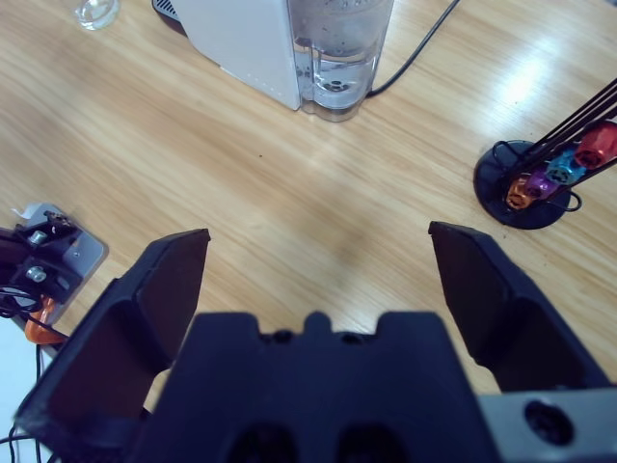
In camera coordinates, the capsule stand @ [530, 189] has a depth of 28 cm.
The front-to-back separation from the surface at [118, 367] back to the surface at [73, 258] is 26 cm.
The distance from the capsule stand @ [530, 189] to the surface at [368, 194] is 16 cm.
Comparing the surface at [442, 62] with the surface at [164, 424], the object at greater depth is the surface at [442, 62].
